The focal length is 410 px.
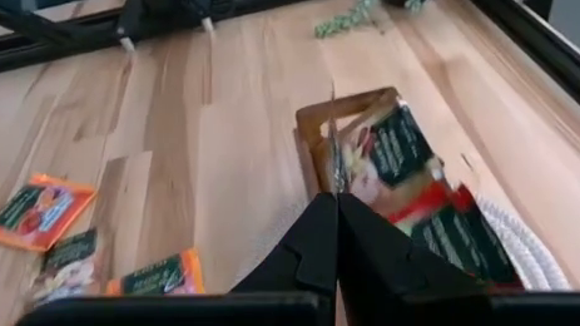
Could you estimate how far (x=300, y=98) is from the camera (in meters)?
0.388

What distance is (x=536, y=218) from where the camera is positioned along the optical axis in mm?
260

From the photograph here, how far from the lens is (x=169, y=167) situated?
35.7cm

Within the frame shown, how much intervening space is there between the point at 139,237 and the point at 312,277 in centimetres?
27.8

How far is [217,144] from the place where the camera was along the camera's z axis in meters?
0.366

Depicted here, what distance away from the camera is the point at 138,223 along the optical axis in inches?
12.68

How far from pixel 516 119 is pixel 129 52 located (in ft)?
1.459

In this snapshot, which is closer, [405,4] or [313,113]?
[313,113]

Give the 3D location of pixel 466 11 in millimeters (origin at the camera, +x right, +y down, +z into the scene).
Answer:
(195, -167, 432)

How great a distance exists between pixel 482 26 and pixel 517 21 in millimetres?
34

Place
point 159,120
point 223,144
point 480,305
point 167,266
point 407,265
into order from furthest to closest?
1. point 159,120
2. point 223,144
3. point 167,266
4. point 407,265
5. point 480,305

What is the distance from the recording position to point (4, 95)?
496 millimetres

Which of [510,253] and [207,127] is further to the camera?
[207,127]

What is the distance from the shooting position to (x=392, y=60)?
40.0 centimetres

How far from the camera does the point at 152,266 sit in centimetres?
29.0

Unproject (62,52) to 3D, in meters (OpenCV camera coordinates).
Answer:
(-0.299, -0.146, 0.530)

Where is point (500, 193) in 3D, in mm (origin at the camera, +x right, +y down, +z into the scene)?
(146, 21, 278)

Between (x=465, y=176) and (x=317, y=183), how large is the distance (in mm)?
115

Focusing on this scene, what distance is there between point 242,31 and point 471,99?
11.22 inches

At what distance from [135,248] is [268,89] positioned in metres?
0.193

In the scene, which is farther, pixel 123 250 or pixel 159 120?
pixel 159 120

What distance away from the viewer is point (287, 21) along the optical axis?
491 mm

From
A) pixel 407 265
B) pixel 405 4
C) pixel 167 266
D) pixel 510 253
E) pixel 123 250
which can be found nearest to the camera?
pixel 407 265
